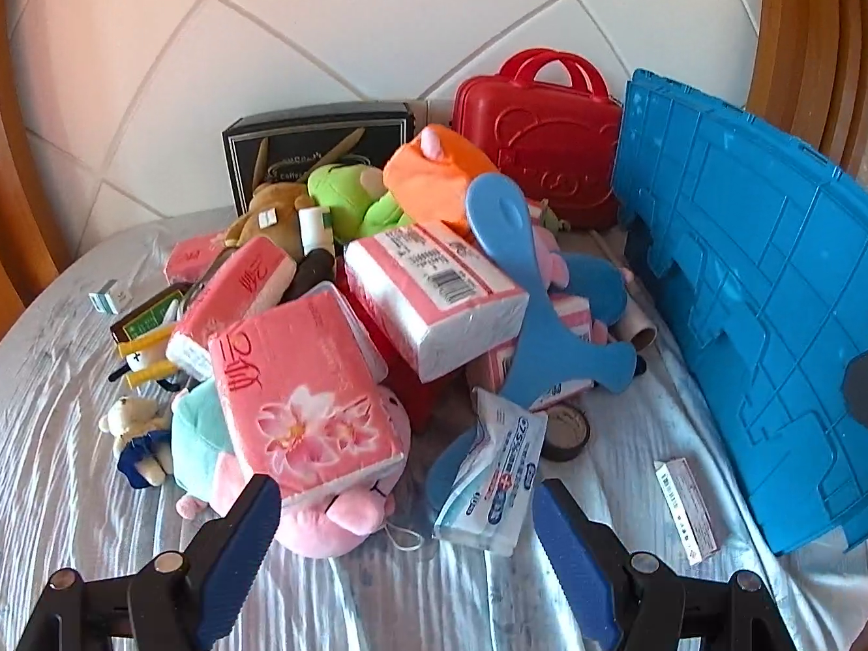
the white-and-pink tissue pack seen at (437, 297) width: 90 millimetres
the white-and-pink tissue pack seen at (437, 297) depth: 244 millimetres
sensor-to-black box distance: 496 millimetres
